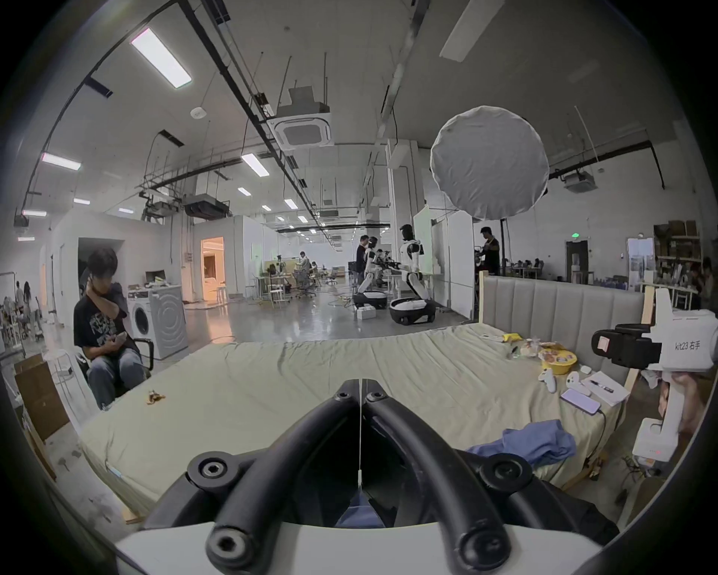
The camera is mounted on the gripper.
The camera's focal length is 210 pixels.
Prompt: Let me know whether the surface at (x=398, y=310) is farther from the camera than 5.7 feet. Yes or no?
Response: yes

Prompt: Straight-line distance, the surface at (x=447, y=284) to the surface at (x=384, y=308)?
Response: 4.5 feet

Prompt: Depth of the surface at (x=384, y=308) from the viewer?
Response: 14.4 feet

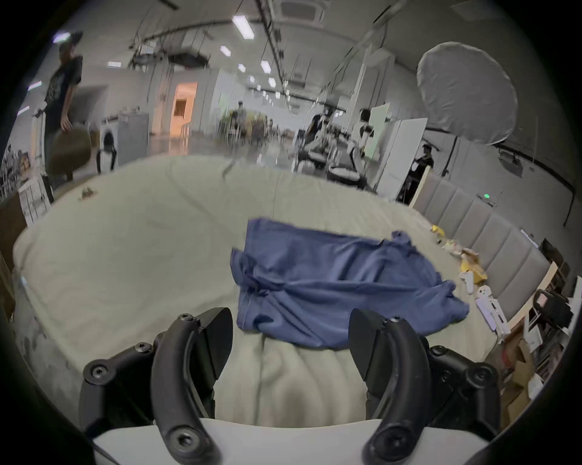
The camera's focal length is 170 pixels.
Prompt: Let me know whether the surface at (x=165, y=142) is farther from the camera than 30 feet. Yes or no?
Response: no

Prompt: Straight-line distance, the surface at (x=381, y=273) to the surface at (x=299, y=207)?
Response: 1.1 feet

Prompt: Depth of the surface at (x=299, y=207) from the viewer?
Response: 1.9 feet

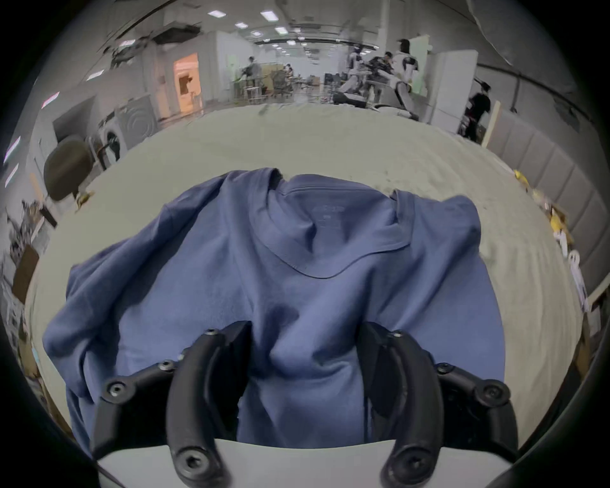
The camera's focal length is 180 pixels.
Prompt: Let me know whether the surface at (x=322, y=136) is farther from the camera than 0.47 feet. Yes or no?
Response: yes

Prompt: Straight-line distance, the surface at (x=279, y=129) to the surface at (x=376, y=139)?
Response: 0.7 feet

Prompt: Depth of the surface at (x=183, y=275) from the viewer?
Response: 0.5 feet

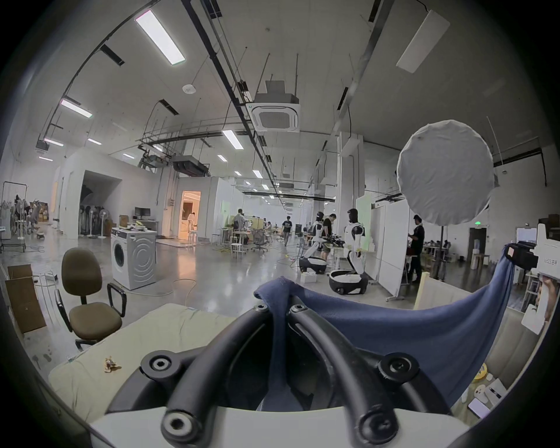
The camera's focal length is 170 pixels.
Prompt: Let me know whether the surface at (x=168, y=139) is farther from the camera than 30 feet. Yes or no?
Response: no

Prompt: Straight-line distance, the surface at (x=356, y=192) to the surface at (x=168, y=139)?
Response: 23.3 feet

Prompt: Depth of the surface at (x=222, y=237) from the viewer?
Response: 21.9 feet

